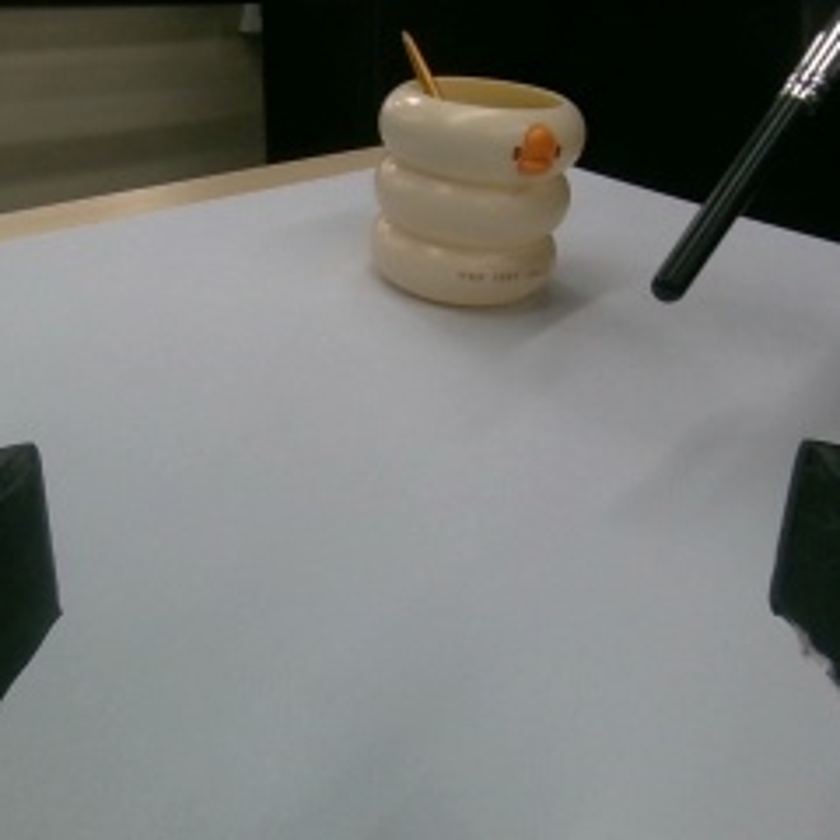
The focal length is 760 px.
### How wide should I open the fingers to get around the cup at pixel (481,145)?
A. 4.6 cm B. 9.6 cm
B.

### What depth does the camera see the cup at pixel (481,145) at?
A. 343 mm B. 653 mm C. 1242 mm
A.

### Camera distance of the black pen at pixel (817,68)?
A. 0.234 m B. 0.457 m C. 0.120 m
A.

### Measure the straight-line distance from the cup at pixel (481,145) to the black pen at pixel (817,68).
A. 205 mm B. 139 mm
B.

